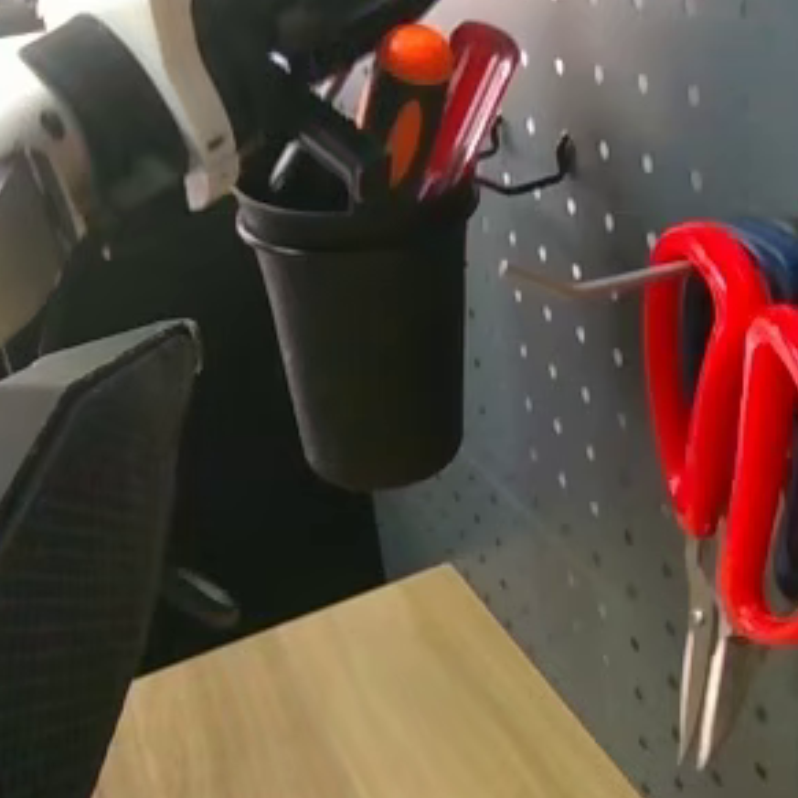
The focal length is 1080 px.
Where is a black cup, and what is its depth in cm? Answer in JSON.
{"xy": [366, 286], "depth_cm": 33.4}
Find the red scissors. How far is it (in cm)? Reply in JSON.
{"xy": [774, 357], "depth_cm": 21.0}
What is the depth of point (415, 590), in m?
0.569
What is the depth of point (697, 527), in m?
0.251
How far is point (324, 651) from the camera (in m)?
0.532
